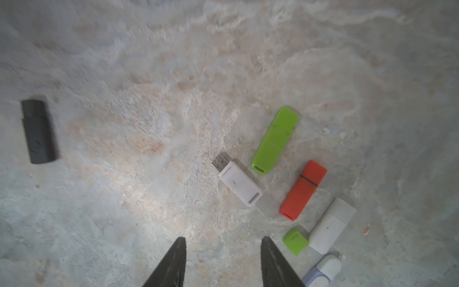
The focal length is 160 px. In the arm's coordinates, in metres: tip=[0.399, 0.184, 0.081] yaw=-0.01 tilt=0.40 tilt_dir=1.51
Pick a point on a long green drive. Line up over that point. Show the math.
Long green drive: at (274, 140)
Going straight down, the gripper lands at: (222, 201)
Offset right in the picture ≈ 0.046 m
Offset up in the picture ≈ 0.056 m
Picture right, in the arm's axes = (cos(yaw), sin(yaw)) = (cos(-0.01), sin(-0.01)) = (1.000, -0.010)
Picture up, in the arm's axes = (-sin(yaw), cos(yaw)) = (0.010, 1.000)
Move = offset right × picture right + offset up × picture up = 0.046 × (1.000, -0.010) + 0.056 × (0.010, 1.000) = (0.047, 0.056) m
Target = tip + move = (0.399, 0.184) + (0.047, 0.056) = (0.446, 0.240) m
Distance to move = √(0.047² + 0.056²) = 0.073 m
Already lined up (within 0.02 m)? 0.073 ≥ 0.02, so no
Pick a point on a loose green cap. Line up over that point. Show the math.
Loose green cap: at (296, 241)
Going straight down, the gripper lands at: (222, 201)
Offset right in the picture ≈ 0.071 m
Offset up in the picture ≈ -0.034 m
Picture right, in the arm's axes = (cos(yaw), sin(yaw)) = (cos(-0.01), sin(-0.01)) = (1.000, -0.010)
Picture up, in the arm's axes = (-sin(yaw), cos(yaw)) = (0.010, 1.000)
Move = offset right × picture right + offset up × picture up = 0.071 × (1.000, -0.010) + (-0.034) × (0.010, 1.000) = (0.071, -0.035) m
Target = tip + move = (0.399, 0.184) + (0.071, -0.035) = (0.470, 0.149) m
Distance to move = √(0.071² + (-0.035)²) = 0.079 m
Already lined up (within 0.02 m)? 0.079 ≥ 0.02, so no
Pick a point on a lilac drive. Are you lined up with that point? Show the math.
Lilac drive: at (323, 271)
Going straight down, the gripper lands at: (222, 201)
Offset right in the picture ≈ 0.100 m
Offset up in the picture ≈ -0.063 m
Picture right, in the arm's axes = (cos(yaw), sin(yaw)) = (cos(-0.01), sin(-0.01)) = (1.000, -0.010)
Picture up, in the arm's axes = (-sin(yaw), cos(yaw)) = (0.010, 1.000)
Move = offset right × picture right + offset up × picture up = 0.100 × (1.000, -0.010) + (-0.063) × (0.010, 1.000) = (0.099, -0.064) m
Target = tip + move = (0.399, 0.184) + (0.099, -0.064) = (0.498, 0.120) m
Distance to move = √(0.099² + (-0.064)²) = 0.118 m
Lined up (within 0.02 m)? 0.118 ≥ 0.02, so no
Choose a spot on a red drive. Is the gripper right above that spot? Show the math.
Red drive: at (303, 190)
Going straight down, the gripper lands at: (222, 201)
Offset right in the picture ≈ 0.075 m
Offset up in the picture ≈ 0.014 m
Picture right, in the arm's axes = (cos(yaw), sin(yaw)) = (cos(-0.01), sin(-0.01)) = (1.000, -0.010)
Picture up, in the arm's axes = (-sin(yaw), cos(yaw)) = (0.010, 1.000)
Move = offset right × picture right + offset up × picture up = 0.075 × (1.000, -0.010) + 0.014 × (0.010, 1.000) = (0.075, 0.013) m
Target = tip + move = (0.399, 0.184) + (0.075, 0.013) = (0.474, 0.197) m
Distance to move = √(0.075² + 0.013²) = 0.076 m
Lined up (within 0.02 m)? 0.076 ≥ 0.02, so no
